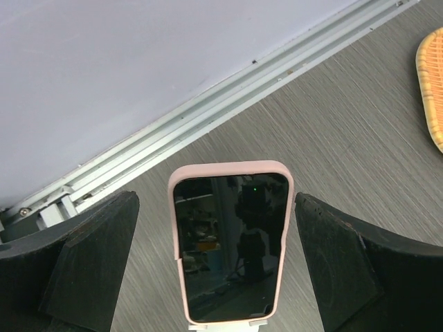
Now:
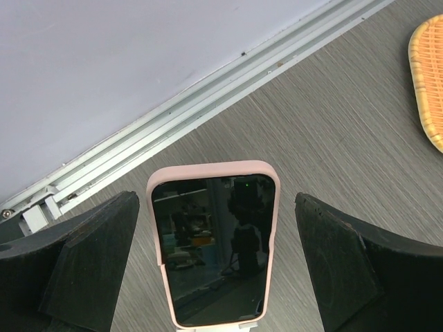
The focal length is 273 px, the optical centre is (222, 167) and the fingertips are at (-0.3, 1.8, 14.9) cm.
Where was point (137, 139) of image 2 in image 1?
[150, 142]
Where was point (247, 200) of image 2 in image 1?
[255, 205]
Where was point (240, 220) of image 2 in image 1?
[247, 224]
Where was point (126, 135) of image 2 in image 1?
[140, 139]
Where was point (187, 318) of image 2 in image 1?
[199, 315]
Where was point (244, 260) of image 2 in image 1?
[250, 265]
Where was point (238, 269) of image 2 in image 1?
[244, 274]
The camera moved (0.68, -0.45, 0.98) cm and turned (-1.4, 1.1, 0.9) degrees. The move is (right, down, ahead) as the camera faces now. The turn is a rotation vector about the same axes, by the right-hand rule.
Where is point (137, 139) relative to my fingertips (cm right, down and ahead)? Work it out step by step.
In image 1: (150, 142)
Lens distortion: small
Corrected for the turn = (150, 142) rotated by (1.4, -1.1, -0.9) degrees = (144, 136)
Parallax in x = 144 - 137 = 7 px, too small to triangulate
Depth by eye: about 35.2 cm
Right of the camera = (x - centre x) * depth / focal length = (137 - 222) * 35.2 / 273 = -11.0 cm
Down from the camera = (y - centre y) * depth / focal length = (139 - 167) * 35.2 / 273 = -3.6 cm
Offset = (right, down, depth) - fingertips = (-11.0, -3.6, 35.2) - (-0.3, 1.8, 14.9) = (-10.7, -5.4, 20.3) cm
Would the fingertips close on that exact spot? no
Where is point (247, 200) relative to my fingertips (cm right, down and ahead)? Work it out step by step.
In image 1: (255, 205)
Lens distortion: small
Corrected for the turn = (255, 205) rotated by (1.4, -1.1, -0.9) degrees = (250, 198)
Parallax in x = 250 - 247 = 3 px, too small to triangulate
Depth by eye: about 15.2 cm
Right of the camera = (x - centre x) * depth / focal length = (247 - 222) * 15.2 / 273 = 1.4 cm
Down from the camera = (y - centre y) * depth / focal length = (200 - 167) * 15.2 / 273 = 1.8 cm
Offset = (right, down, depth) - fingertips = (1.4, 1.8, 15.2) - (-0.3, 1.8, 14.9) = (1.7, 0.0, 0.3) cm
Would the fingertips close on that exact spot? yes
